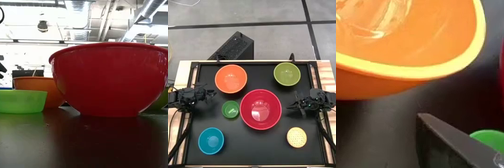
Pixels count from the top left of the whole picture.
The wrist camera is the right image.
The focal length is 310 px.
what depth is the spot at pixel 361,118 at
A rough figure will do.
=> 25 cm, roughly.
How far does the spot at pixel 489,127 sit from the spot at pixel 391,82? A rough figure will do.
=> About 20 cm apart.
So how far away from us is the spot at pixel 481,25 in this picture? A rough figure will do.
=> The camera is 23 cm from the spot at pixel 481,25.
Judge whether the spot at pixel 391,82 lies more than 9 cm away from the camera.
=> yep
